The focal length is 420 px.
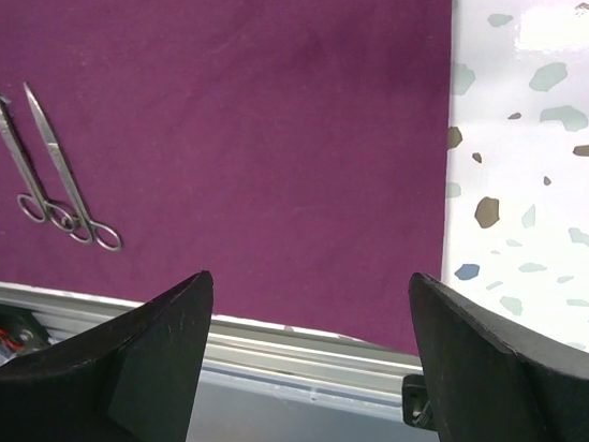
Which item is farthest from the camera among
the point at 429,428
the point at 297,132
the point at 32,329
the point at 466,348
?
the point at 32,329

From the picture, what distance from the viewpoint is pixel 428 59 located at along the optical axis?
0.576 ft

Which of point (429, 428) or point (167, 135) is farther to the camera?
point (429, 428)

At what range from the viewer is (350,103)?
200 mm

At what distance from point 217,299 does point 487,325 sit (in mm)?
274

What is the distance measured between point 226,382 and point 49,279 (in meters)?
0.199

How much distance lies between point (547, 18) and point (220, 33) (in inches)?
5.40

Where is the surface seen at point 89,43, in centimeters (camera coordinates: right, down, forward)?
(-10.7, -9.2, 22.5)

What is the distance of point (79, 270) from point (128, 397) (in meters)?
0.338

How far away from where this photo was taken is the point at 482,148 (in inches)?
7.64

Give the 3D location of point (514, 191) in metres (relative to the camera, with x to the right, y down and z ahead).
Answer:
(0.108, -0.015, 0.202)

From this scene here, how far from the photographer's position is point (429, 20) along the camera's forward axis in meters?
0.166

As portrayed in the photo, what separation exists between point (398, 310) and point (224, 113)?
166 mm

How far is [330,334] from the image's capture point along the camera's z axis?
0.328 m

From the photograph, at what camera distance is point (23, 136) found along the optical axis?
28.9cm

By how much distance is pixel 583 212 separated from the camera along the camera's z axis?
198 millimetres

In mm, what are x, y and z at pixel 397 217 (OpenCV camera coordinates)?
(57, -2, 232)

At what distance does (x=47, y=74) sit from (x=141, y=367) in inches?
8.88

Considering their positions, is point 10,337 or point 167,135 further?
point 10,337

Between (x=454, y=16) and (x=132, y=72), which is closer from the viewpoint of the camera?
(x=454, y=16)

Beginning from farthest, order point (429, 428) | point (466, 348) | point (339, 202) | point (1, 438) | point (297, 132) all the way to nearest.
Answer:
1. point (429, 428)
2. point (339, 202)
3. point (297, 132)
4. point (466, 348)
5. point (1, 438)

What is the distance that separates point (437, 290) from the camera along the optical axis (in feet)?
0.382

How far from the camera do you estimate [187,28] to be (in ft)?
0.662
